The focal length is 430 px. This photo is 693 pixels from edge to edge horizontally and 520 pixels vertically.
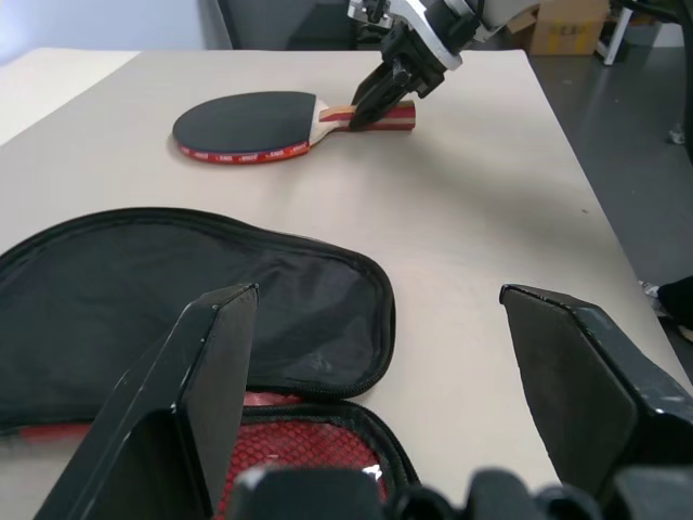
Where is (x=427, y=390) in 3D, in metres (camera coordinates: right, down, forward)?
(0.043, 0.068, 0.227)

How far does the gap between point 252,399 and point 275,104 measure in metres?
0.377

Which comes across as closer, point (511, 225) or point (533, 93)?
point (511, 225)

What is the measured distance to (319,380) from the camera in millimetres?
220

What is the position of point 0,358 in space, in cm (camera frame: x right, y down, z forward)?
(-19.9, 5.5, 24.3)

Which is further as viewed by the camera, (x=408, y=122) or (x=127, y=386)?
(x=408, y=122)

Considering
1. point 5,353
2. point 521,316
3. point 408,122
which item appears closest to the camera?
point 521,316

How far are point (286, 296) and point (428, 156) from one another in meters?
0.215

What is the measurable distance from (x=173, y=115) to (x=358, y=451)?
45.2cm

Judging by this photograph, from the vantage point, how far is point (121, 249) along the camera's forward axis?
0.310m

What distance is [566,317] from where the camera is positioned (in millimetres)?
75

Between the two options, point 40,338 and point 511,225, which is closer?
point 40,338

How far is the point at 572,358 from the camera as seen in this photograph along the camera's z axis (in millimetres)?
72

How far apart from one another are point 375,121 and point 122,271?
278 millimetres

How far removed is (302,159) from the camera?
1.357 ft

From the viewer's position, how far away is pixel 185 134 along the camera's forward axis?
44.5 cm

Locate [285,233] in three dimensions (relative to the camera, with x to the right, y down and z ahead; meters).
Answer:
(-0.045, -0.022, 0.321)

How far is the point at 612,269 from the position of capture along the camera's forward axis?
0.947 ft

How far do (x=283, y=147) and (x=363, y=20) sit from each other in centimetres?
13.3

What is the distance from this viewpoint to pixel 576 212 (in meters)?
0.337

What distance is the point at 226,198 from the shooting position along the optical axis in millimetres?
368

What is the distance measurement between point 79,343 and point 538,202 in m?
0.344

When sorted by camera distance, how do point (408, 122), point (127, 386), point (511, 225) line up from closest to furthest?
point (127, 386), point (511, 225), point (408, 122)
